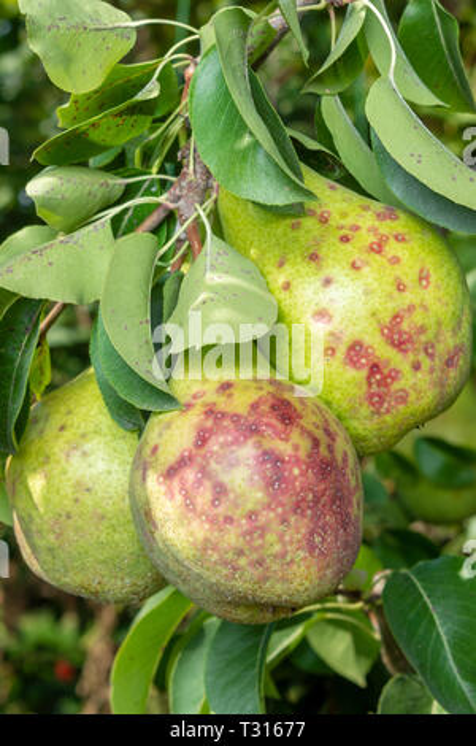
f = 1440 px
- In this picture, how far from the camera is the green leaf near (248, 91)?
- ~43.7 cm.
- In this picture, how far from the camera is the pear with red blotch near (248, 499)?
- ~40.9 cm.
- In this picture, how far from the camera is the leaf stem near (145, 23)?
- ~46.9 cm.
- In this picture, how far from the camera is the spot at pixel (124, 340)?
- ~43.4 cm.
